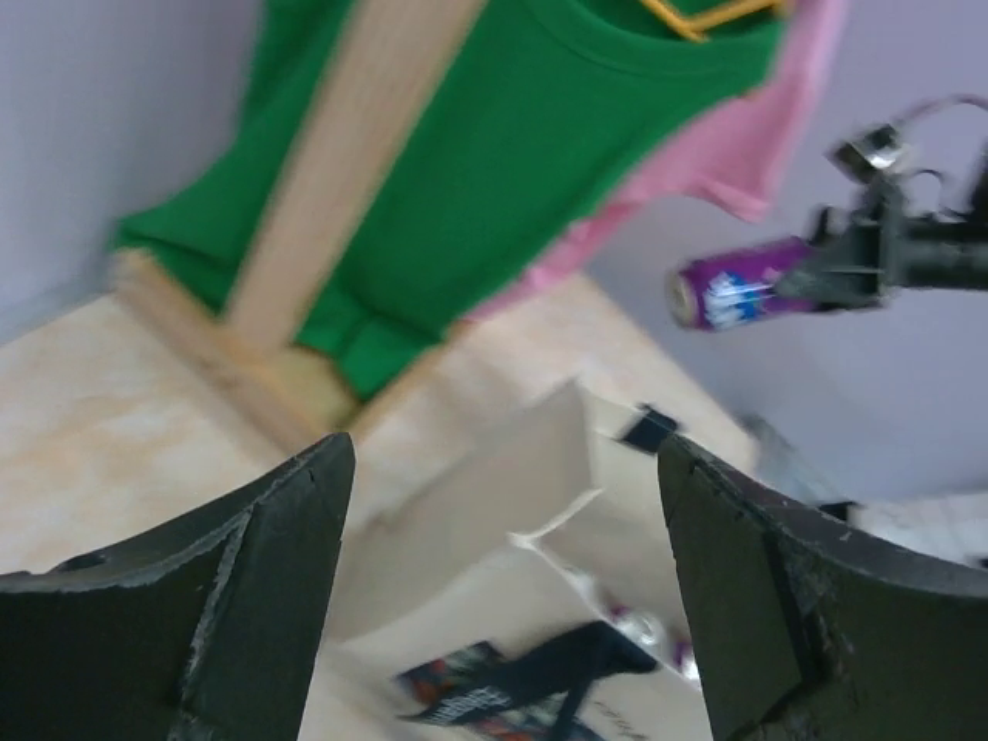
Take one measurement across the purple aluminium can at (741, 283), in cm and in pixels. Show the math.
Physical span ≈ 5.9 cm
Edges: (734, 252), (750, 322)
Span in pixels = √((750 − 734)² + (322 − 252)²) = 72 px
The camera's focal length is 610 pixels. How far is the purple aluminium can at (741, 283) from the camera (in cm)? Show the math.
Distance = focal length × physical span ÷ span in pixels = 610 × 5.9 ÷ 72 = 50.0 cm
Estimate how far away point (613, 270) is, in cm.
97.9
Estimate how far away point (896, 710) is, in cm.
6.2
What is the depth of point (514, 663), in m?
0.352
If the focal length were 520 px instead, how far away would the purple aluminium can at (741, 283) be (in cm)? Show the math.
Distance = focal length × physical span ÷ span in pixels = 520 × 5.9 ÷ 72 = 42.6 cm
